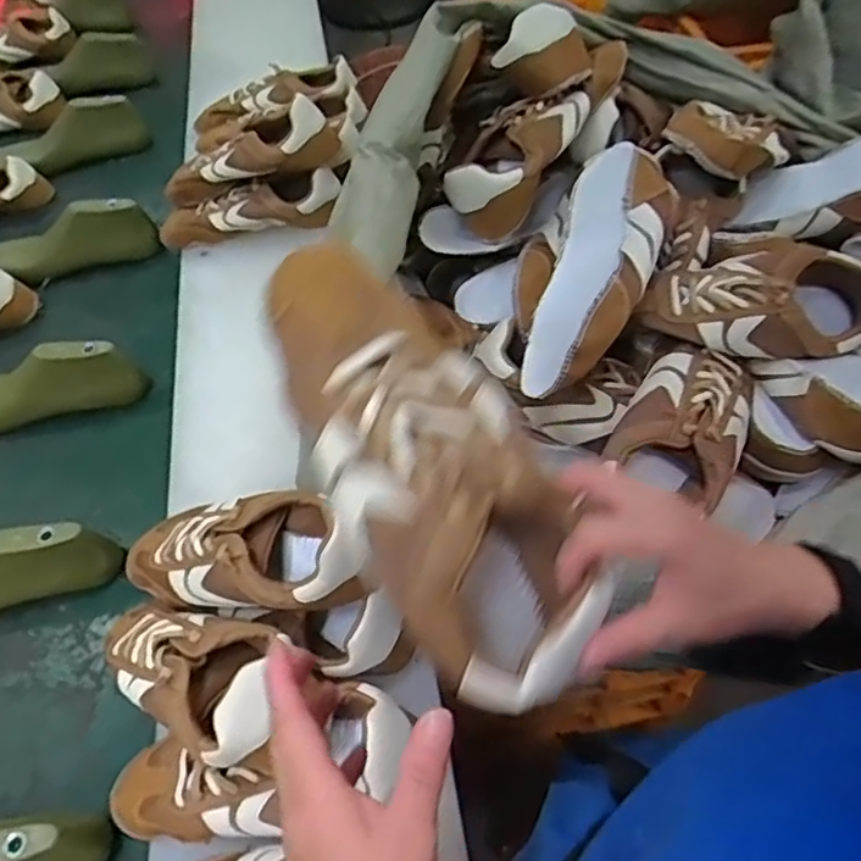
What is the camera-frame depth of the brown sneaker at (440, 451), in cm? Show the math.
Edges: (294, 252), (563, 690)
Real span across the view ≈ 25.5 cm
Span in the image = √((563 − 294)² + (690 − 252)²) = 514 px
Focal length ≈ 710 px
Distance from the camera = focal length × real span ÷ span in the image = 710 × 25.5 ÷ 514 = 35.2 cm
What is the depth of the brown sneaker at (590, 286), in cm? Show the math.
Edges: (643, 149), (540, 399)
Real span across the view ≈ 23.4 cm
Span in the image = √((643 − 540)² + (399 − 149)²) = 270 px
Distance from the camera = focal length × real span ÷ span in the image = 710 × 23.4 ÷ 270 = 61.5 cm
